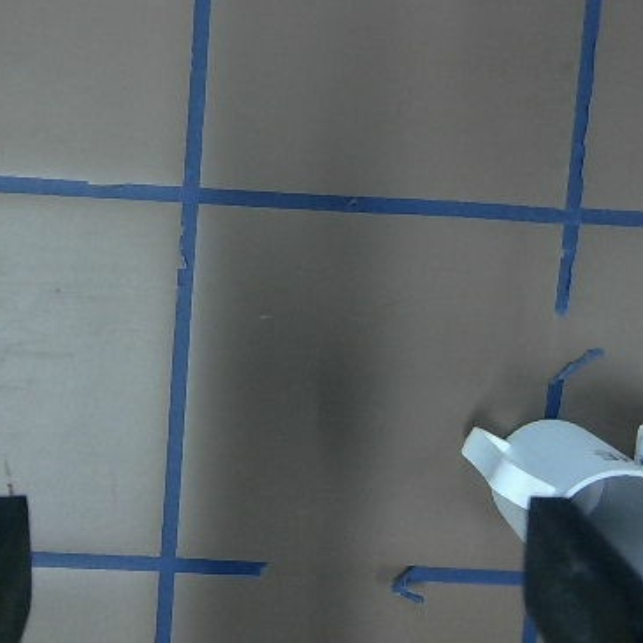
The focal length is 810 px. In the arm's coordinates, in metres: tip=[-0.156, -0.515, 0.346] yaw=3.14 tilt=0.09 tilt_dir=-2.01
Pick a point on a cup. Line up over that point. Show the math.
Cup: at (549, 459)
Where the gripper would land: (213, 297)
Offset right in the picture: about 0.189 m
Offset up in the picture: about -0.092 m
Picture right, in the arm's axes = (cos(yaw), sin(yaw)) = (cos(3.14), sin(3.14)) = (-1.000, 0.002)
Picture up, in the arm's axes = (-sin(yaw), cos(yaw)) = (-0.002, -1.000)
Move = offset right * picture right + offset up * picture up = 0.189 * (-1.000, 0.002) + (-0.092) * (-0.002, -1.000) = (-0.189, 0.092) m
New position = tip + move = (-0.156, -0.515) + (-0.189, 0.092) = (-0.345, -0.423) m
Distance to move = sqrt((-0.189)^2 + 0.092^2) = 0.210 m
Lined up before the move (within 0.02 m)? 0.210 >= 0.02, so no
